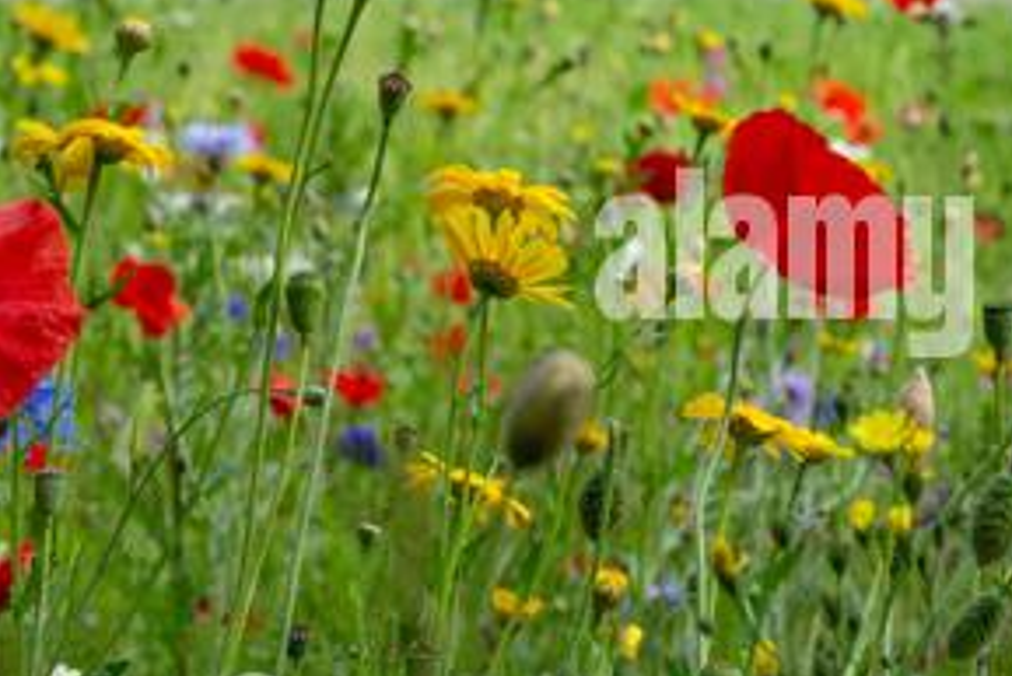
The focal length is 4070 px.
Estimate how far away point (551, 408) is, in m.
0.707
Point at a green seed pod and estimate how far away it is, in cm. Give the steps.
Position in the image: (548, 408)
Endpoints: (516, 464), (576, 355)
Apparent span = √((576 - 516)² + (464 - 355)²) = 124 px
Physical span ≈ 2.2 cm
Distance from the camera = focal length × physical span / apparent span = 4070 × 2.2 / 124 = 72.2 cm
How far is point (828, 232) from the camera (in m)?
0.980
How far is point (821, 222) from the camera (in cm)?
98.1
